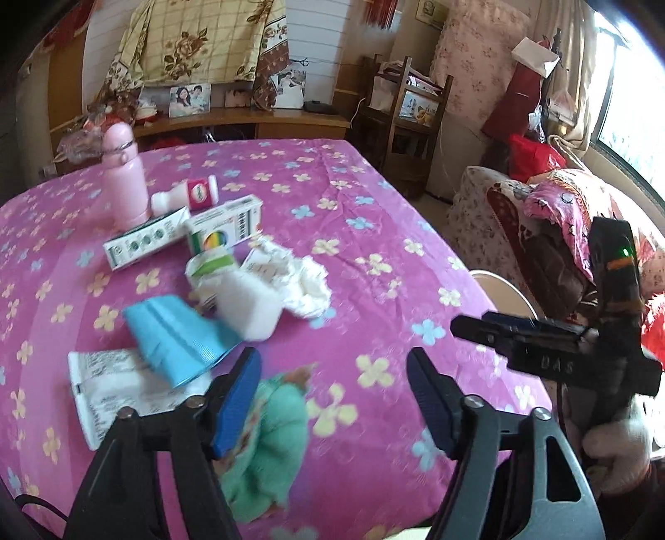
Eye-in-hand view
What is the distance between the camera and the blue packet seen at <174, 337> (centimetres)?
The depth is 17.0 cm.
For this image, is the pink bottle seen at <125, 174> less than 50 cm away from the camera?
Yes
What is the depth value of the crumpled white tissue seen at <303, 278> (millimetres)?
The camera is 255 mm from the crumpled white tissue seen at <303, 278>.
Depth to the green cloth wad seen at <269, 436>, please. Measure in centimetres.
The green cloth wad seen at <269, 436> sits about 14.1 cm away.
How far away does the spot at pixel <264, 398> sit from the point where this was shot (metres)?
Roughly 0.155 m from the viewpoint.
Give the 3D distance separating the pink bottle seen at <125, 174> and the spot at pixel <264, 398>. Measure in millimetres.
roughly 343 mm
